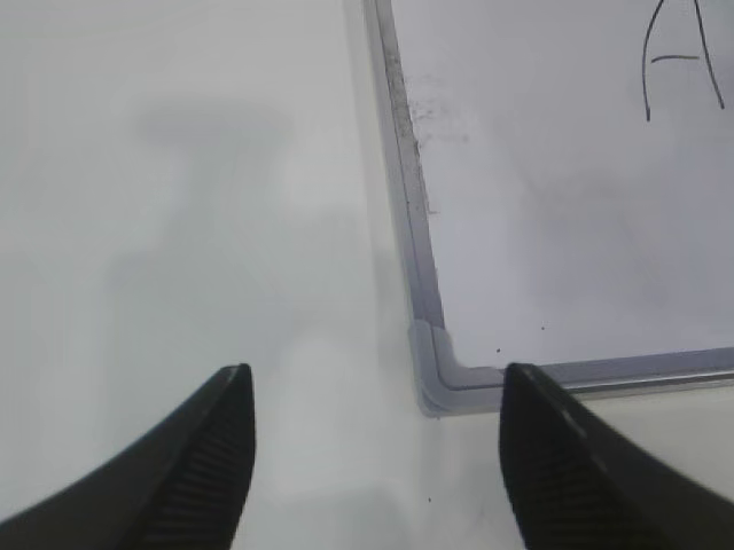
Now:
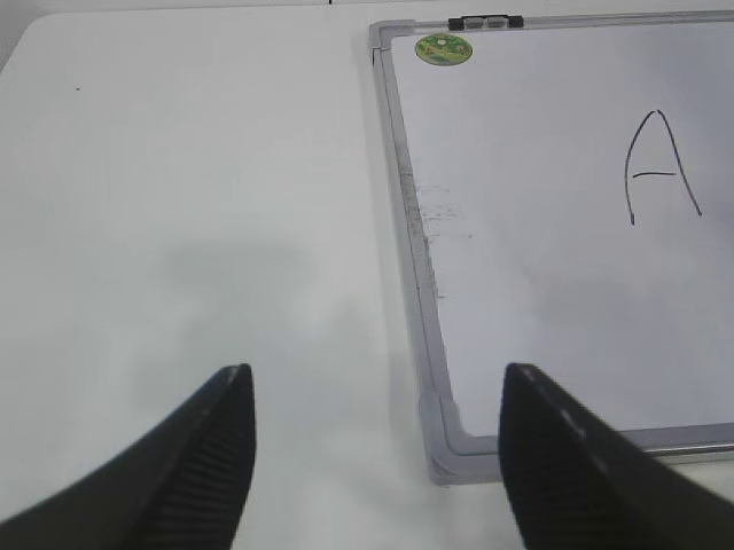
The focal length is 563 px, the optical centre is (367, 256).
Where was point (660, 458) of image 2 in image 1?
[659, 384]
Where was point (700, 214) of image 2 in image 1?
[722, 107]
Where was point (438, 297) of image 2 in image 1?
[429, 212]
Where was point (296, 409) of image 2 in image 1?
[276, 341]
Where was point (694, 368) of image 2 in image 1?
[702, 286]
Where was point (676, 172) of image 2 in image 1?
[699, 55]
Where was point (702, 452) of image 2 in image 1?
[703, 377]
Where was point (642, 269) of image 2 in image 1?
[655, 175]
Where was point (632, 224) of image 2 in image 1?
[647, 120]
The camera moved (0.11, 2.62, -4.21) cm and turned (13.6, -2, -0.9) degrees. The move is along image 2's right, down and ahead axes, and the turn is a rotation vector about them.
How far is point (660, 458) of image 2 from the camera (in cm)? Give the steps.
In image 1: (659, 384)
Lens distortion: small
Without the rotation = (659, 384) rotated by (-13.6, 2, 0.9) degrees = (709, 545)
Disparity in y = 545 - 458 = 87 px
Pixels from centre = 545 - 256 = 289 px
Depth = (focal length · move down - pixels from centre · move ahead) / disparity = (563 · 2.62 - 289 · (-4.21)) / 87 = (1475.06 - (-1216.69)) / 87 = 2691.75 / 87 = 30.9 cm
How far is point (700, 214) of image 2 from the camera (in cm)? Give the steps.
In image 1: (722, 107)
Lens distortion: small
Without the rotation = (722, 107) rotated by (-13.6, 2, 0.9) degrees = (739, 248)
Disparity in x = 739 - 700 = 39 px
Pixels from centre = 739 - 367 = 372 px
Depth = (focal length · move right - pixels from centre · move ahead) / disparity = (563 · 0.11 - 372 · (-4.21)) / 39 = (61.93 - (-1566.12)) / 39 = 1628.05 / 39 = 41.7 cm
